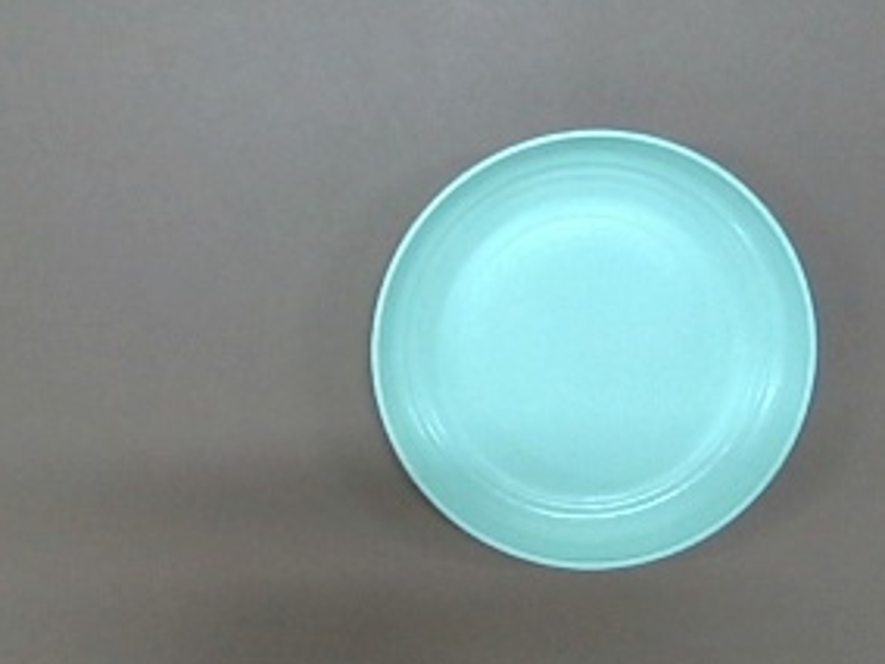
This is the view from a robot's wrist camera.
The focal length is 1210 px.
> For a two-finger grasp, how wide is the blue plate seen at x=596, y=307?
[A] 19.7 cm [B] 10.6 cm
A
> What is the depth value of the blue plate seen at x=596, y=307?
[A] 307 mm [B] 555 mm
B
